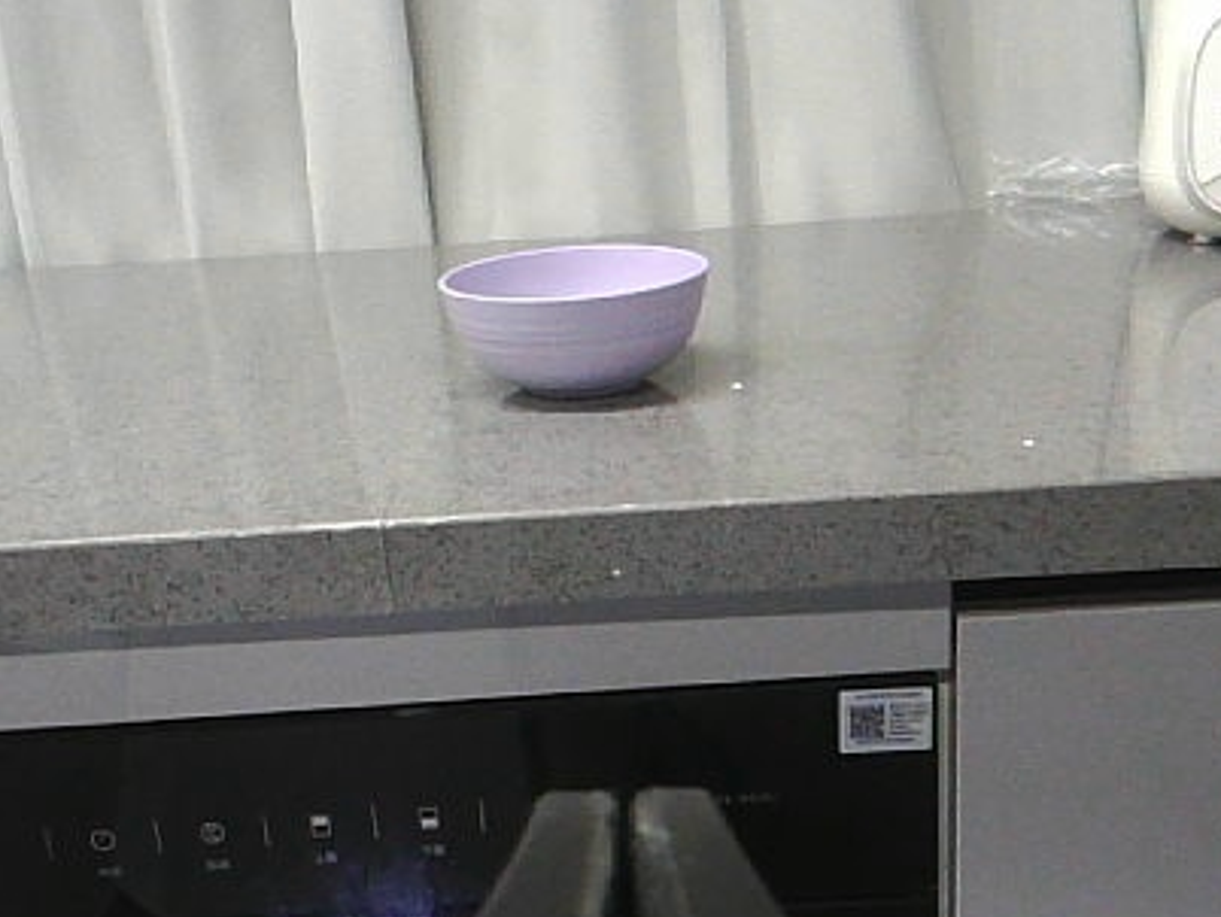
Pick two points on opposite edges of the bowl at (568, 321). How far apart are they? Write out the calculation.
Actual size: about 11.6 cm
Edges: (453, 328), (695, 315)
Size in pixels = sqrt((695 - 453)^2 + (328 - 315)^2) = 242 px
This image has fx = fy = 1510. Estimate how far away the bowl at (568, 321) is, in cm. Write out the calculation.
Depth = focal length * actual size / size in pixels = 1510 * 11.6 / 242 = 72.4 cm
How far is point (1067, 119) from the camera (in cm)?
118.8
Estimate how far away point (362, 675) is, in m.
0.637
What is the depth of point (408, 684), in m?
0.639
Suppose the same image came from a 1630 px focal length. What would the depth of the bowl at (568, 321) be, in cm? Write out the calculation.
Depth = focal length * actual size / size in pixels = 1630 * 11.6 / 242 = 78.1 cm
